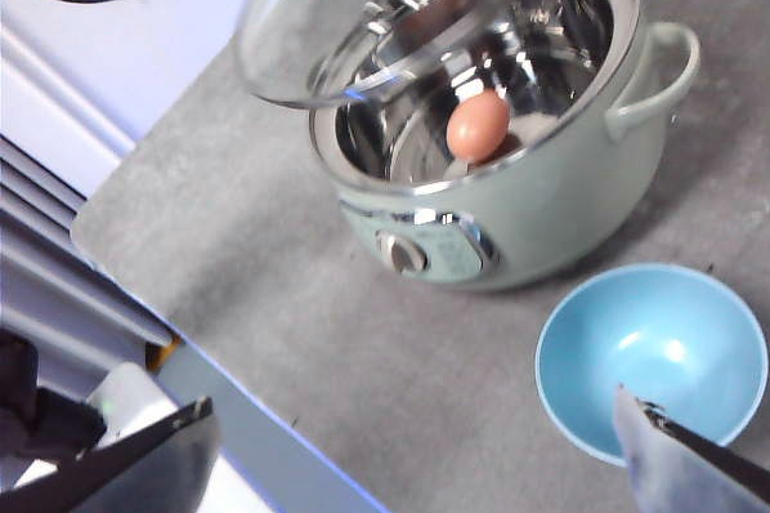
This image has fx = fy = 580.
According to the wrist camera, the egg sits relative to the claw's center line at 4 centimetres up.
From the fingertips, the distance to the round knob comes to 26 centimetres.
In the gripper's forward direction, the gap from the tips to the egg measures 33 centimetres.
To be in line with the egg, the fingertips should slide 4 centimetres right.
